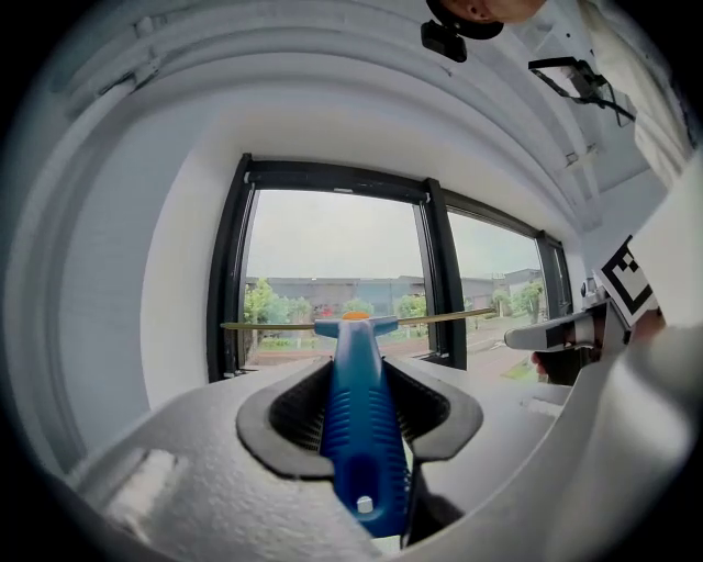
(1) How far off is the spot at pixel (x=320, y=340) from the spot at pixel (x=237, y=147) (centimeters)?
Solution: roughly 84.0 centimeters
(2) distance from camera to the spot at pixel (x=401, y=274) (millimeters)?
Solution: roughly 739 millimeters
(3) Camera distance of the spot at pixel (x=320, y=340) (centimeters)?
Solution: roughly 59.9 centimeters
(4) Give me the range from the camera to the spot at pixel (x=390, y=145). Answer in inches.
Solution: roughly 22.3 inches
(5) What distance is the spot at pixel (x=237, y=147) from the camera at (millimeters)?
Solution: roughly 476 millimeters
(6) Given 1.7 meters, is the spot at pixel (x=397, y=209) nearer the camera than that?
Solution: yes
